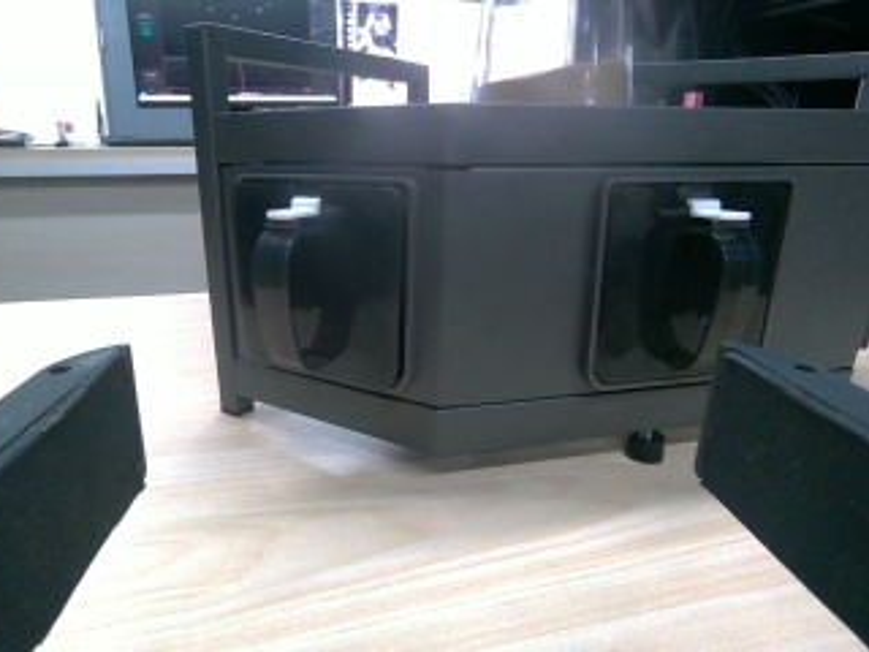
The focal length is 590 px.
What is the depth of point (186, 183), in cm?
151.3
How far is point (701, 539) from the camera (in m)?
0.221
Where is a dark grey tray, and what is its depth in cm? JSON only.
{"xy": [520, 273], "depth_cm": 24.7}
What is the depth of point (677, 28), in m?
1.375
